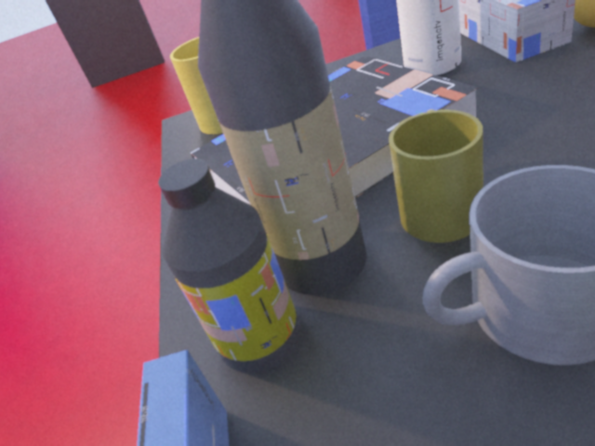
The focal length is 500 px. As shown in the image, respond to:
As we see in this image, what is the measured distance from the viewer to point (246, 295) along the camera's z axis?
304mm

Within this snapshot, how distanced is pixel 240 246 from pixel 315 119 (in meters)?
0.089

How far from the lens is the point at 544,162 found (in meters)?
0.445

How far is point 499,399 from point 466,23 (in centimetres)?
51.5

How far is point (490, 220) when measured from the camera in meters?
0.334

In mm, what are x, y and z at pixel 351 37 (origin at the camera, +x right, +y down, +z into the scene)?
(256, -881, 2399)

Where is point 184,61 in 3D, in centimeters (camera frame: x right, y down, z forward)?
(-13.2, -18.8, 57.6)

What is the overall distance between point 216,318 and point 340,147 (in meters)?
0.138

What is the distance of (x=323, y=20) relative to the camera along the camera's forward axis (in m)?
2.673

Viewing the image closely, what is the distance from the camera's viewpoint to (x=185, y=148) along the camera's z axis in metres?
0.628

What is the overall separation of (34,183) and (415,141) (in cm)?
206.3

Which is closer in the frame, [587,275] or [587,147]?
[587,275]

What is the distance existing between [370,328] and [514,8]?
40.3 centimetres

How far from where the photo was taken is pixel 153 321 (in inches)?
50.93

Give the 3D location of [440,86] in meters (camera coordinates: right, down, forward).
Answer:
(0.144, -0.138, 0.516)

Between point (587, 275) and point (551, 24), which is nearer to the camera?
point (587, 275)

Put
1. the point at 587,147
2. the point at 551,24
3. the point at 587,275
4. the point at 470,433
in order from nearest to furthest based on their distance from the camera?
the point at 587,275 < the point at 470,433 < the point at 587,147 < the point at 551,24

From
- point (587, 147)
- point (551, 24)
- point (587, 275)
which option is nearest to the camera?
point (587, 275)

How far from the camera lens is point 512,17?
55.9 cm

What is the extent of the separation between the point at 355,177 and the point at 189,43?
312 millimetres

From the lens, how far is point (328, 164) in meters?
0.326

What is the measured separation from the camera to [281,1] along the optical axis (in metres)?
0.271

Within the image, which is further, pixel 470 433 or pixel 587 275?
pixel 470 433
